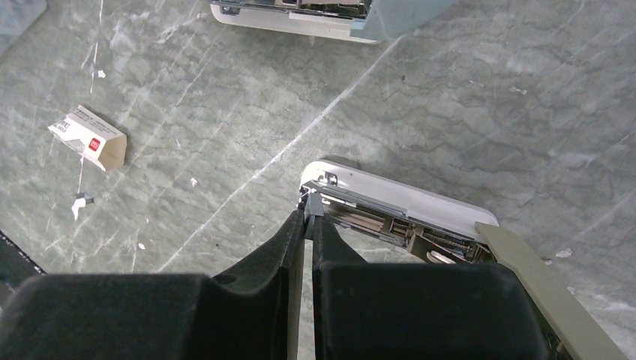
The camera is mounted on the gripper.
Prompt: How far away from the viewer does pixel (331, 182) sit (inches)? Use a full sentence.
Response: Along the camera's viewing axis, pixel (331, 182) is 7.0 inches out.

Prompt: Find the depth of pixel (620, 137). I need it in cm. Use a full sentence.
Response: The camera sees pixel (620, 137) at a depth of 13.4 centimetres.

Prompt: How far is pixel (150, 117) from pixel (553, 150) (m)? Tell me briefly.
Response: Straight-line distance, pixel (150, 117) to pixel (553, 150): 0.250 metres.

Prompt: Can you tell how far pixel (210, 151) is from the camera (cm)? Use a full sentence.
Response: The distance from the camera to pixel (210, 151) is 22.2 centimetres.

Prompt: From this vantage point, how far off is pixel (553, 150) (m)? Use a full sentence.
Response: Pixel (553, 150) has a depth from the camera of 0.144 metres.

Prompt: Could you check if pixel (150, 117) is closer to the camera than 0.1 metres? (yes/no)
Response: No.

